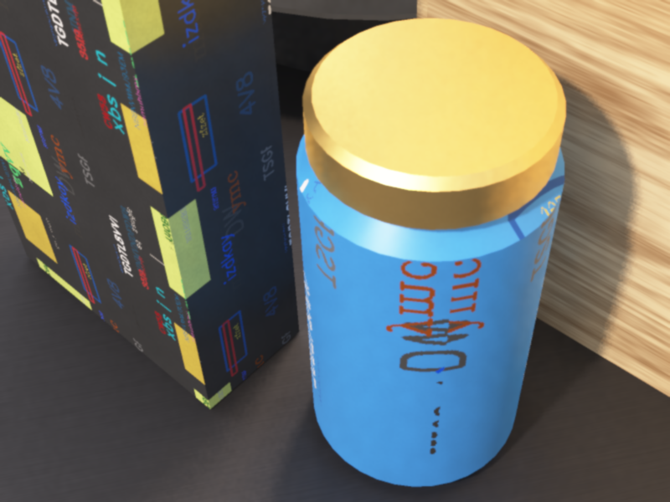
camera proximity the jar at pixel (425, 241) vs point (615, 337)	the jar at pixel (425, 241)
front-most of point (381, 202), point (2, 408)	point (381, 202)
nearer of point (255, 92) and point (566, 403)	point (255, 92)
